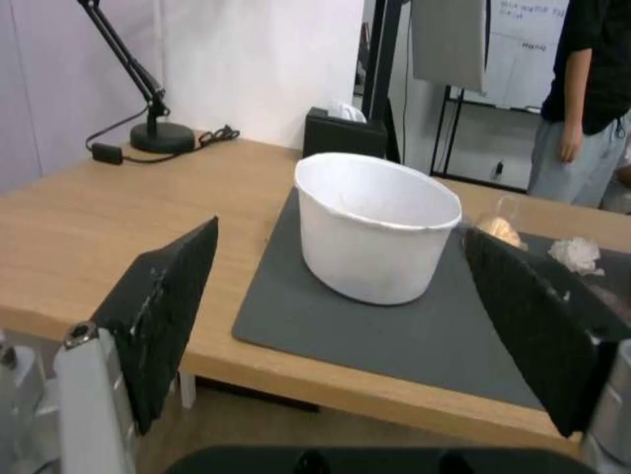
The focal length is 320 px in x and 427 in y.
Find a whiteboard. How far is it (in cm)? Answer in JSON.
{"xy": [526, 27], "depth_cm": 251.2}
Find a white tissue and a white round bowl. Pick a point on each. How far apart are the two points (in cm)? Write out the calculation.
White tissue: at (579, 252), depth ≈ 52.5 cm
White round bowl: at (378, 206), depth ≈ 54.2 cm
Gap across the image ≈ 33.6 cm
Depth gap = 54.2 - 52.5 = 1.7 cm
Straight-line distance = sqrt(gap across the image^2 + depth gap^2) = sqrt(33.6^2 + 1.7^2) = 33.6 cm
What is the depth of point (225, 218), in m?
0.530
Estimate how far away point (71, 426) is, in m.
0.058
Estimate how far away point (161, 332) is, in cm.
8.7
